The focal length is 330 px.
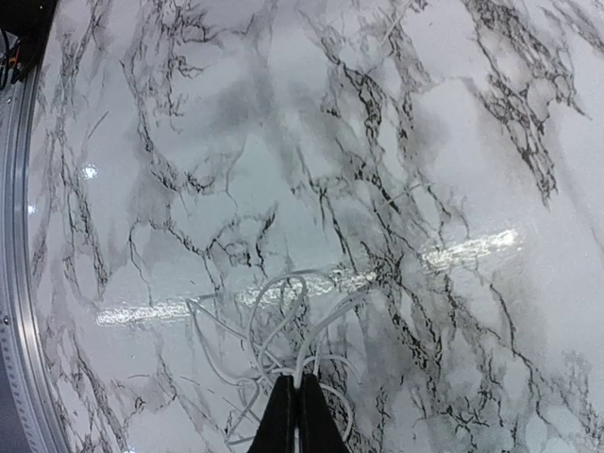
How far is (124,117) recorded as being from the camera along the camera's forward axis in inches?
8.00

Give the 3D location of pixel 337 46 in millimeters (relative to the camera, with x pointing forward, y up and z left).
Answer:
(158, 96, -23)

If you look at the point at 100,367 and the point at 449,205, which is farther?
the point at 100,367

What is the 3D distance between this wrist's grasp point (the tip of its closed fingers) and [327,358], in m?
0.055

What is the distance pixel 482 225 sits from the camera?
129 mm

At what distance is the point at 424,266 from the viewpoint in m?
0.136

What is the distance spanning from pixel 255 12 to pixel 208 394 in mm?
233

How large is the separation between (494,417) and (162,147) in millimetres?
237

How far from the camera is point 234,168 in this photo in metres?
0.169

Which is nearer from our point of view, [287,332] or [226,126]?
[287,332]

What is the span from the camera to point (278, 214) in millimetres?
160

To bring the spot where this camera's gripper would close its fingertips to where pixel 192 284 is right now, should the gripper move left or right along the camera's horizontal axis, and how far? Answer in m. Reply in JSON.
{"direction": "left", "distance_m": 0.057}

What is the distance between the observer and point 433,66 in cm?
14.1

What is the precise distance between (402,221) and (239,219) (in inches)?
3.18

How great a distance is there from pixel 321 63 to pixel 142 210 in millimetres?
136

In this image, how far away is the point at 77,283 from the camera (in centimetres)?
20.5

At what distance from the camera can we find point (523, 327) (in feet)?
0.389

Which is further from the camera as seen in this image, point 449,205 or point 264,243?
point 264,243

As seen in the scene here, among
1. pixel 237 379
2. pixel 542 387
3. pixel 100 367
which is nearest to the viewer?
pixel 542 387

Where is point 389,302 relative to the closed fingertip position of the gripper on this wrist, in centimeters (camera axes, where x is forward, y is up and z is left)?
(4.6, 1.7, -4.2)

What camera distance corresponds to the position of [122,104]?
206 millimetres

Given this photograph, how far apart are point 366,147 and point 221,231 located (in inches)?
3.35

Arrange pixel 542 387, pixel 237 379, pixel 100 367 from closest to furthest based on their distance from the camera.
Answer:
pixel 542 387 → pixel 237 379 → pixel 100 367

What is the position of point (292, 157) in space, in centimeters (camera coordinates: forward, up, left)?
(16.0, 3.3, 0.1)

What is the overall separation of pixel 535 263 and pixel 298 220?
115 millimetres

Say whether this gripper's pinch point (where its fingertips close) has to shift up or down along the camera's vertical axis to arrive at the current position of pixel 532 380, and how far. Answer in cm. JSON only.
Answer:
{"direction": "down", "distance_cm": 2.2}

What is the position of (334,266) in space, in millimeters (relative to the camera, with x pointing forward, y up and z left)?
(149, -20, -19)
